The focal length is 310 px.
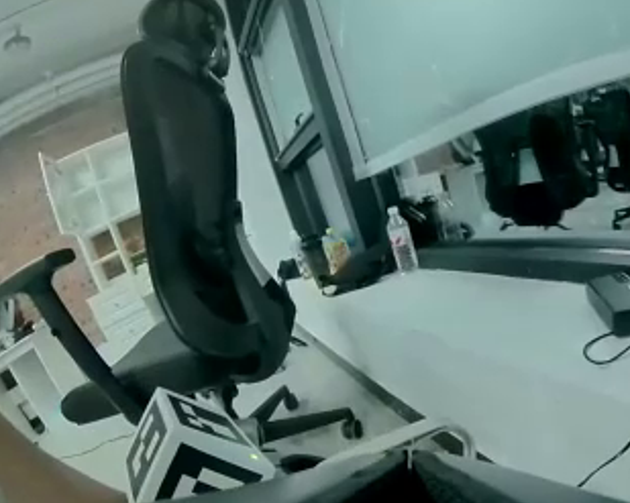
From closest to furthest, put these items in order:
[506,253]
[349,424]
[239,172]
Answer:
[506,253] → [349,424] → [239,172]

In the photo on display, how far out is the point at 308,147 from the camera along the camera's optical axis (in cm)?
164.7

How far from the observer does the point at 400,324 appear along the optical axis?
2.086 feet

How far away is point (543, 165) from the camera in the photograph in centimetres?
105.8

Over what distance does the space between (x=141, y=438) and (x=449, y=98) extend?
0.895 meters

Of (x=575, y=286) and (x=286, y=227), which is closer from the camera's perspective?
(x=575, y=286)

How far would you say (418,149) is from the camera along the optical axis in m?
0.904

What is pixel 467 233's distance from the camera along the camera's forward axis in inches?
40.51

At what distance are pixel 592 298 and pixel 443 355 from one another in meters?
0.287

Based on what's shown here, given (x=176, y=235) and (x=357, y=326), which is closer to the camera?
(x=176, y=235)

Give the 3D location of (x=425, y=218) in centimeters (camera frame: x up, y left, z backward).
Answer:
(13.1, -40.3, -110.2)

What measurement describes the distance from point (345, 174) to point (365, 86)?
33.6cm

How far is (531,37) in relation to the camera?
0.472 meters

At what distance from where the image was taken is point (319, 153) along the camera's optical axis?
1.793 m

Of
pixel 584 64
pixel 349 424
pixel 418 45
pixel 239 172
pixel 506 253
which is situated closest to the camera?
pixel 584 64

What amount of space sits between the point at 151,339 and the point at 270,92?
1628 mm

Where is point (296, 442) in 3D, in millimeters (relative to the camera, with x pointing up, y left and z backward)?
(-633, 93, -936)

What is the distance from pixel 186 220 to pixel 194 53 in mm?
377

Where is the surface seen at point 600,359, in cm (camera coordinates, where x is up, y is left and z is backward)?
(-12.8, -34.7, -25.6)

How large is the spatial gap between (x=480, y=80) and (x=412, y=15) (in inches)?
12.08

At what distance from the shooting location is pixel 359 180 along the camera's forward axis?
48.52 inches

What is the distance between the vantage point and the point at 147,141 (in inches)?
21.01

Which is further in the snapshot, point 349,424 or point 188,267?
point 349,424
